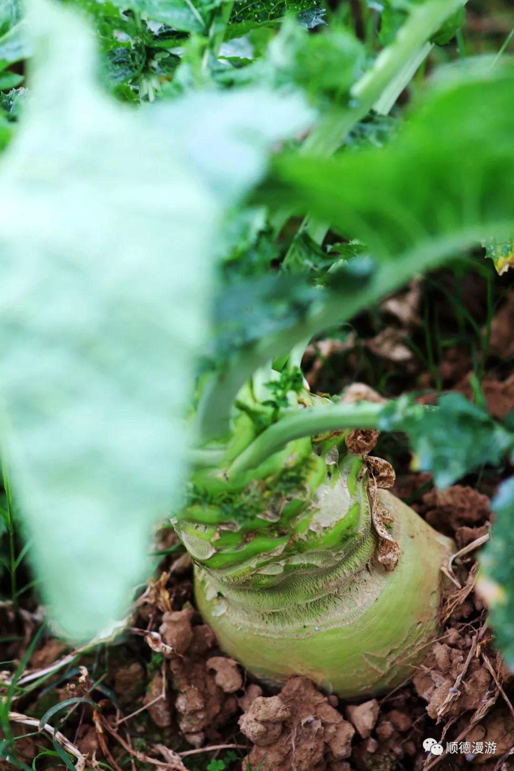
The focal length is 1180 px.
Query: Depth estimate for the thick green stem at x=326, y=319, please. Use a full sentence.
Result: The camera is separated from the thick green stem at x=326, y=319 by 45.4 cm.
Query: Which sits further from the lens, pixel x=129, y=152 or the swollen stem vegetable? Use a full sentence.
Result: Between the swollen stem vegetable and pixel x=129, y=152, the more distant from the lens is the swollen stem vegetable.
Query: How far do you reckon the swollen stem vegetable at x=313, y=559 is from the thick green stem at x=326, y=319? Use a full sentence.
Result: As the crow flies, the swollen stem vegetable at x=313, y=559 to the thick green stem at x=326, y=319 is 13.7 cm.
